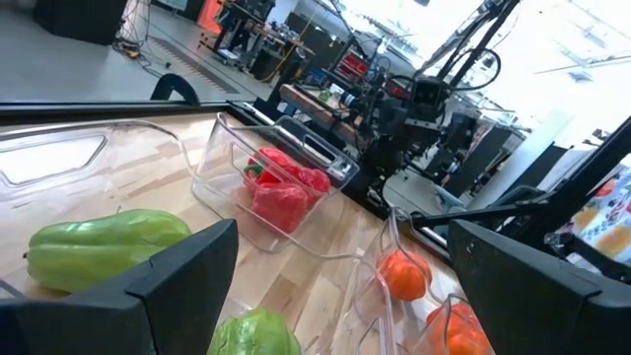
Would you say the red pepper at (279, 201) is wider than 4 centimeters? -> yes
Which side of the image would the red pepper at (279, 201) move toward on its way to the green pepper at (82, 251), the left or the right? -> left
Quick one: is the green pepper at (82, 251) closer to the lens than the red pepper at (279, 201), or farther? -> closer
